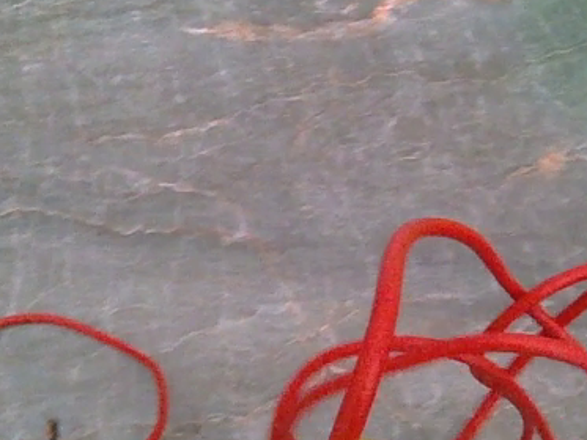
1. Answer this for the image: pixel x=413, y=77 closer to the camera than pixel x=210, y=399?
No
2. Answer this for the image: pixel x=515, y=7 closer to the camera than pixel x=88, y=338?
No
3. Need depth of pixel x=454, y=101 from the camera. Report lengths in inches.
11.9
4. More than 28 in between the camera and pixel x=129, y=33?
No
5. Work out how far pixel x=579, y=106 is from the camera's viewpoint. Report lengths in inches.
12.3
